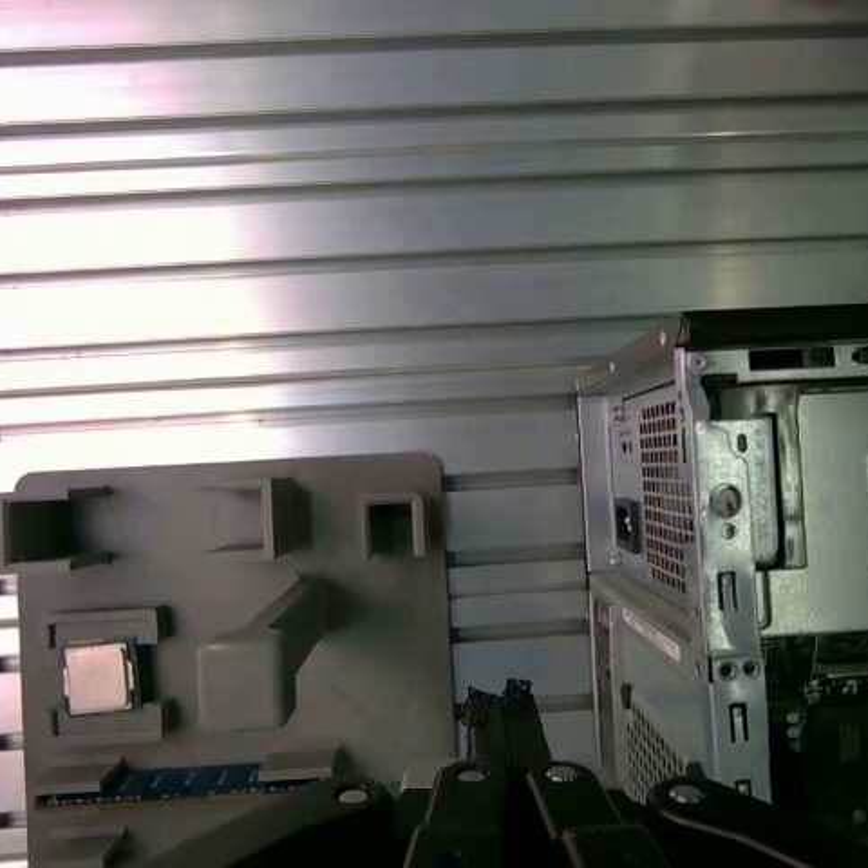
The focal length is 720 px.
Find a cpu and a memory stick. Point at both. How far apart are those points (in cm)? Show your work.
Cpu: pixel (102, 679), depth ≈ 34.9 cm
Memory stick: pixel (156, 783), depth ≈ 34.8 cm
Gap in the image plane ≈ 5.8 cm
Depth gap = 34.9 - 34.8 = 0.1 cm
Distance = sqrt(gap in the image plane^2 + depth gap^2) = sqrt(5.8^2 + 0.1^2) = 5.8 cm
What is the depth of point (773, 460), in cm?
21.2
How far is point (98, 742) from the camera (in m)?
0.349
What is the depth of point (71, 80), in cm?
38.0
